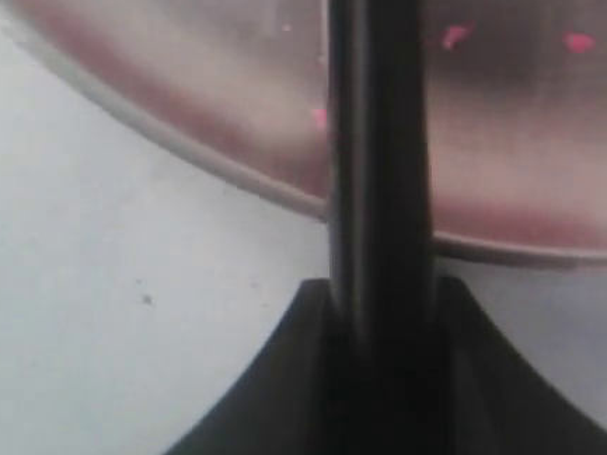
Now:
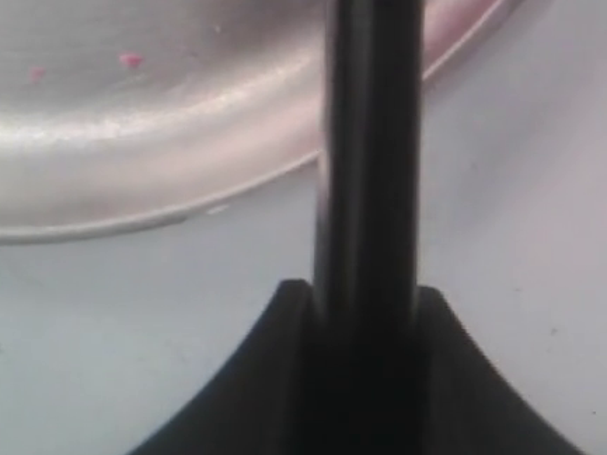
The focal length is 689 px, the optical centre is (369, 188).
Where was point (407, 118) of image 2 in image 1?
moved
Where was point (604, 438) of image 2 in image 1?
out of view
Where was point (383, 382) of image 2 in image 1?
moved
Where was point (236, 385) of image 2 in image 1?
on the gripper
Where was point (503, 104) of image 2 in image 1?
out of view
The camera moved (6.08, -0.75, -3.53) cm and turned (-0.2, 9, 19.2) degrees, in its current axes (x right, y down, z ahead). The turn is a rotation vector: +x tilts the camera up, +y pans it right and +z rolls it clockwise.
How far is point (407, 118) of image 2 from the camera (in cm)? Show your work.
Match in image 1: it moved, so can't triangulate
Depth ≈ 10.4 cm
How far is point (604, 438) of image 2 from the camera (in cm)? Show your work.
Match in image 1: out of view, so can't triangulate
Depth ≈ 17.3 cm
